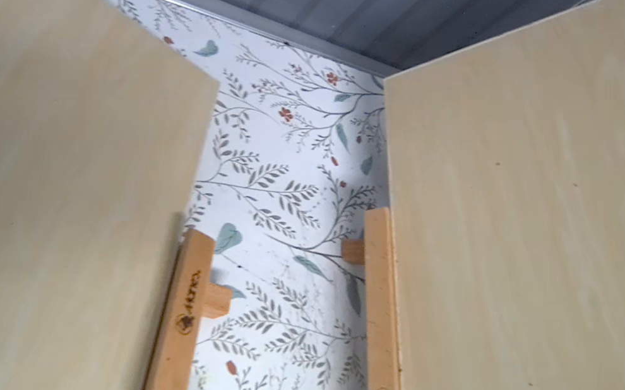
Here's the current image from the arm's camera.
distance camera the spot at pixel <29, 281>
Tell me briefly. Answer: The camera is separated from the spot at pixel <29, 281> by 18.2 centimetres.
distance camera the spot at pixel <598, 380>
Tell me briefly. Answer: The camera is separated from the spot at pixel <598, 380> by 29.3 centimetres.
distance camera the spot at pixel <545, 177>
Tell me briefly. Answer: The camera is separated from the spot at pixel <545, 177> by 34.4 centimetres.
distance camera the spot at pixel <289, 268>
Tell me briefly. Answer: The camera is separated from the spot at pixel <289, 268> by 35.3 centimetres.
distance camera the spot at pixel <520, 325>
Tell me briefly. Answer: The camera is separated from the spot at pixel <520, 325> by 32.4 centimetres.
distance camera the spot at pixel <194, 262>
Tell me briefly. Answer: The camera is separated from the spot at pixel <194, 262> by 24.5 centimetres.
